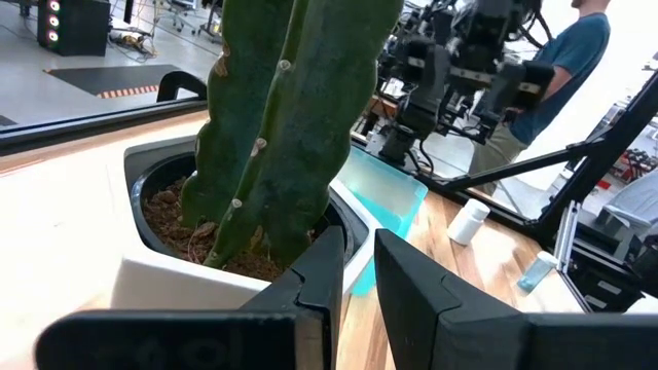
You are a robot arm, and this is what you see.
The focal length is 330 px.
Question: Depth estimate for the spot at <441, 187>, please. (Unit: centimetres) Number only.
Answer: 75.2

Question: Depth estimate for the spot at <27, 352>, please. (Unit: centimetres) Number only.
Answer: 20.1

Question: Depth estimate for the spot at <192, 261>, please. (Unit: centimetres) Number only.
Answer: 15.0

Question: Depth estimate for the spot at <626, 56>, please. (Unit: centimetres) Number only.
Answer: 279.4

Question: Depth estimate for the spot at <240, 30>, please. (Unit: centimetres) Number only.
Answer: 13.3

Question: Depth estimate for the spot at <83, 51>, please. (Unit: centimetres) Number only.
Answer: 291.0

